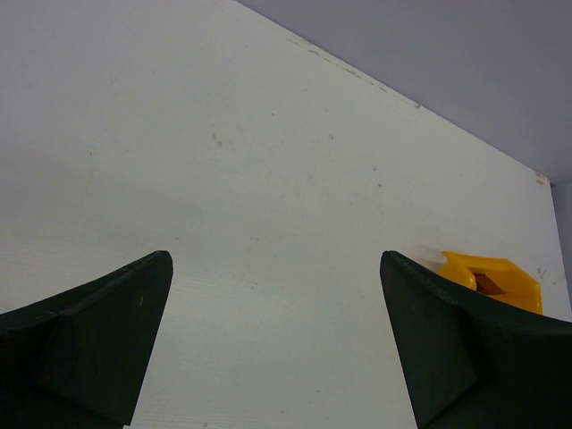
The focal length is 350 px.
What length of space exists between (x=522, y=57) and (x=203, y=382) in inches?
25.34

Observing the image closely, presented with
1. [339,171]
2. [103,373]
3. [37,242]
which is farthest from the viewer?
[339,171]

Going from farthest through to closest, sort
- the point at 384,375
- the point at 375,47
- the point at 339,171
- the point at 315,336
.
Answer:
the point at 375,47 > the point at 339,171 > the point at 384,375 > the point at 315,336

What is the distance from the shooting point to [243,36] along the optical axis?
0.499m

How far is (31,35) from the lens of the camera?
36.2cm

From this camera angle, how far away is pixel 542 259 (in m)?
0.729

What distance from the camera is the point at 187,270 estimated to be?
14.64 inches

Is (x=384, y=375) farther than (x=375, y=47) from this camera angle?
No

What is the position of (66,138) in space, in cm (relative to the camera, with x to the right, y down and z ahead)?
(-22.9, -8.0, 35.0)

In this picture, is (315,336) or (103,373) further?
(315,336)

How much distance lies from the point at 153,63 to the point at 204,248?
0.235 m

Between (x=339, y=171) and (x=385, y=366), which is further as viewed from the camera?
(x=339, y=171)

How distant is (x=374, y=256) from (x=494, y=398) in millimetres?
441

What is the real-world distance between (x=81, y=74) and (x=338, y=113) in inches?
13.75

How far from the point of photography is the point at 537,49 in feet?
1.720

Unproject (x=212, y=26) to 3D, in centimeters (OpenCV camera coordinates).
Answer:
(-11.0, -26.3, 47.7)

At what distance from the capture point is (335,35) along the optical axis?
543mm

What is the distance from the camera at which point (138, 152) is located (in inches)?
15.03

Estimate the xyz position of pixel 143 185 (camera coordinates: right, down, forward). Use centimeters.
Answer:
(-16.0, -3.4, 37.4)

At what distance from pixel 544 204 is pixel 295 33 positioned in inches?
26.97

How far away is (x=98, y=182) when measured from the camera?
353 mm

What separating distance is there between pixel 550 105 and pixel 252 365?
2.209 ft

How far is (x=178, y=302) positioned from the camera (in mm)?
358
